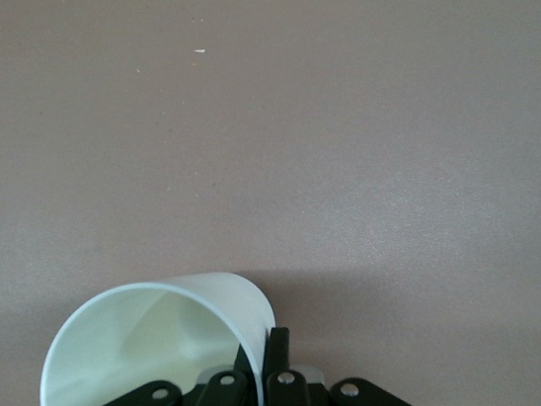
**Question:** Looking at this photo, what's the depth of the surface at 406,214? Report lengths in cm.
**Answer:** roughly 20.2 centimetres

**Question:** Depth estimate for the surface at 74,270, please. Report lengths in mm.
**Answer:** roughly 220 millimetres

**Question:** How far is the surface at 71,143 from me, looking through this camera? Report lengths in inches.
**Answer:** roughly 9.2 inches

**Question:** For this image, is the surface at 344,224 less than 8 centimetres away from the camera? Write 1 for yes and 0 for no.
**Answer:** 0

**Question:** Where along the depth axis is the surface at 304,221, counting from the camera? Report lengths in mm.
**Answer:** roughly 208 millimetres

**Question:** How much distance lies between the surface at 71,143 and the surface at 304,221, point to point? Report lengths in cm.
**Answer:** roughly 14.6 centimetres

